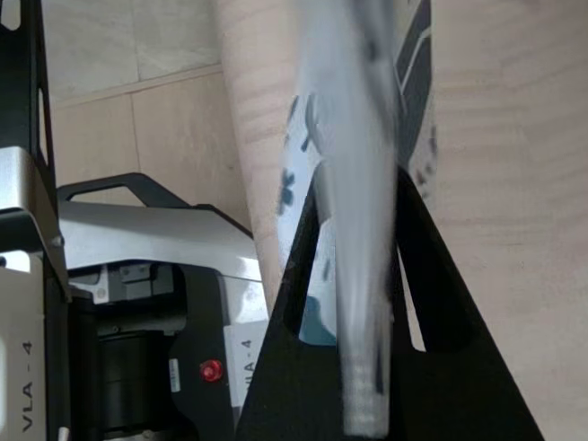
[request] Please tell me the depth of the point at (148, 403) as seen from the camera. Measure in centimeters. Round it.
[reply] ~78 cm
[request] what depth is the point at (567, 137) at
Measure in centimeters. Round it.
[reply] ~25 cm
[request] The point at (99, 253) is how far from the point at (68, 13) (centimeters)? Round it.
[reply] ~82 cm
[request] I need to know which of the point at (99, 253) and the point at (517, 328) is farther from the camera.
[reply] the point at (99, 253)
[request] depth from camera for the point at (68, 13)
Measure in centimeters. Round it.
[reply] ~142 cm
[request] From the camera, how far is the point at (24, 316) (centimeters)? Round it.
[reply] ~44 cm
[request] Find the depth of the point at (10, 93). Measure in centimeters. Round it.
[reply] ~50 cm
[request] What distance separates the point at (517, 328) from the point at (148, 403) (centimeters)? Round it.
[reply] ~64 cm
